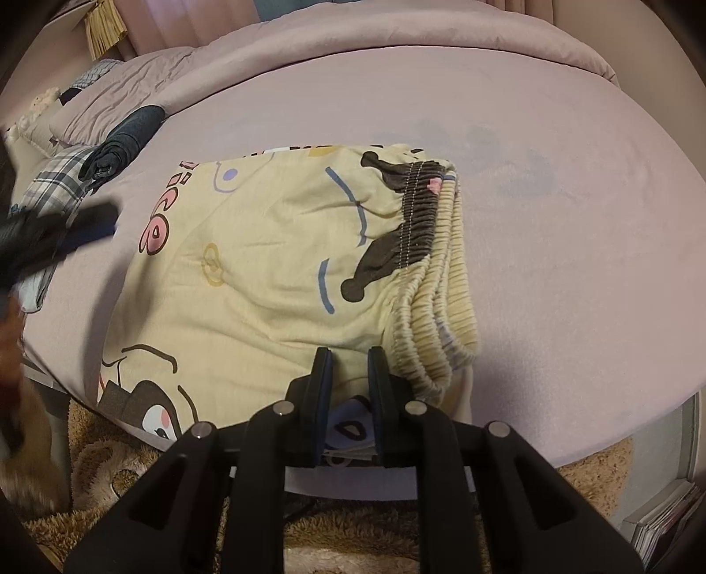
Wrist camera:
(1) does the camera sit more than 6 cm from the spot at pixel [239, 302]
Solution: yes
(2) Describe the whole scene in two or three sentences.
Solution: A folded pale yellow garment with cartoon prints and a gathered elastic waistband lies near the edge of a bed covered in pink bedding. A black two-fingered gripper reaches in from the bottom, and another dark, blurry gripper-like part appears at the left. Dark blue and plaid fabrics lie at the left side of the bed, with brown plush material below and curtains in the background.
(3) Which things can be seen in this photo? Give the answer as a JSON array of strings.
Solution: ["folded yellow cartoon-print garment", "bed with pink bedding", "rolled dark blue fabric", "plaid fabric", "black gripper", "brown plush material", "curtains"]
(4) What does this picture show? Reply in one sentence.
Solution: A black gripper is positioned at a folded pale yellow garment with cartoon prints and an elastic waistband, lying on a bed with pink bedding.
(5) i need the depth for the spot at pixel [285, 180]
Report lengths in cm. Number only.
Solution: 14.6
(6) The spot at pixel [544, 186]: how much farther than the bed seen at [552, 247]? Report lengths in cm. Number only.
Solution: 2.2
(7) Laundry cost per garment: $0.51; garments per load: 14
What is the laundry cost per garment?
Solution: The laundry cost per garment is $0.51.
